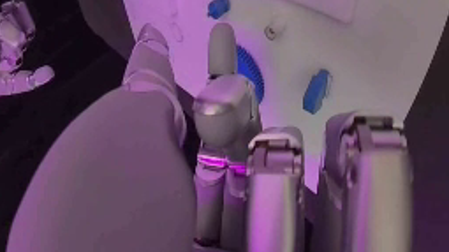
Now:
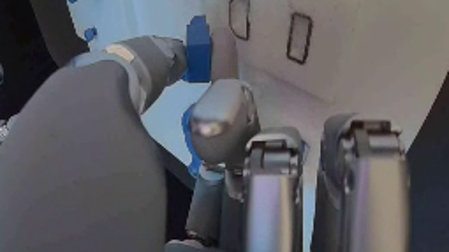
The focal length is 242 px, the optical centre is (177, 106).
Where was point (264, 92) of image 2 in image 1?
[287, 21]
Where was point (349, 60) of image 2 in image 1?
out of view
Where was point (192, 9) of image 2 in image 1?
out of view
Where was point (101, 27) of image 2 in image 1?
out of view
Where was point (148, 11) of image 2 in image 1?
out of view
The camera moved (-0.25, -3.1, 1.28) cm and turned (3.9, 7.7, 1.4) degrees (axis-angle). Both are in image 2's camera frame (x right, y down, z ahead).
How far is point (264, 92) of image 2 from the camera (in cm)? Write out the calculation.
Same point in image 1: (287, 21)
Lens distortion: too large to triangulate
Estimated depth ≈ 15.9 cm
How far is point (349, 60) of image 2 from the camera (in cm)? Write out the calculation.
Same point in image 1: out of view, so can't triangulate
Estimated depth ≈ 10.5 cm
